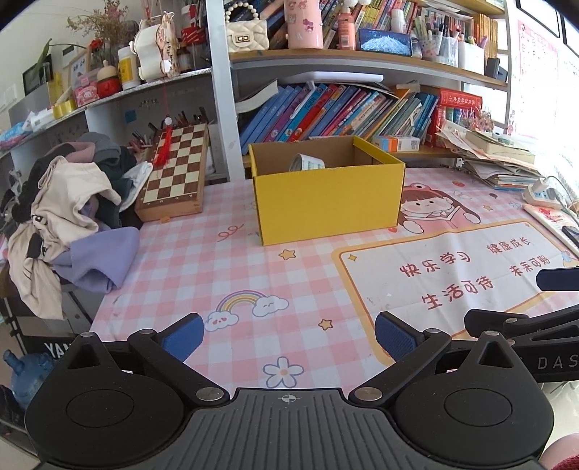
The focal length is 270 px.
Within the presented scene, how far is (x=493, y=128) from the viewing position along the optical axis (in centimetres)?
71.2

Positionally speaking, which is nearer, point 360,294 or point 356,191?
point 360,294

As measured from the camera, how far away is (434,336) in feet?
0.29

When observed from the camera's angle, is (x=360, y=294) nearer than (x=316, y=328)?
No

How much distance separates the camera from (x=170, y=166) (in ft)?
1.84

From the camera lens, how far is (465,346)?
0.261 feet

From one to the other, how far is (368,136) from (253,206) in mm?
437

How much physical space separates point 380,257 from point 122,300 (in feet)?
1.30

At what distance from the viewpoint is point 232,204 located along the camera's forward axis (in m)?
0.57

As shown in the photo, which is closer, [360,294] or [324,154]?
[360,294]

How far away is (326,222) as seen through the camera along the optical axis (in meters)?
0.42

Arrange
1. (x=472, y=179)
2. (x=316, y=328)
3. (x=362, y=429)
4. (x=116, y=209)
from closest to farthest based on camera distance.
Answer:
1. (x=362, y=429)
2. (x=316, y=328)
3. (x=116, y=209)
4. (x=472, y=179)

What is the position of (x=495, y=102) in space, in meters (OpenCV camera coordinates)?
(0.761, -0.547, 0.669)

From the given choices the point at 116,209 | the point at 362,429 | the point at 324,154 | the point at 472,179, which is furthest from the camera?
the point at 472,179

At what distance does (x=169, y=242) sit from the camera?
1.516ft

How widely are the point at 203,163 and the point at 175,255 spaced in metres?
0.27

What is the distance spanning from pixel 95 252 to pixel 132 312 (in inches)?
5.26

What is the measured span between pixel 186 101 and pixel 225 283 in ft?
2.46

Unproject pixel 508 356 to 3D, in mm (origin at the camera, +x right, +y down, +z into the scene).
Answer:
(73, 36, 63)

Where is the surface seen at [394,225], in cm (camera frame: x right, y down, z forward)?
(18.5, -4.3, 45.7)

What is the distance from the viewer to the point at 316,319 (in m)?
0.31

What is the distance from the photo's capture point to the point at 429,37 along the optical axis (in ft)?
1.68

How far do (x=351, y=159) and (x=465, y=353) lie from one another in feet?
1.87
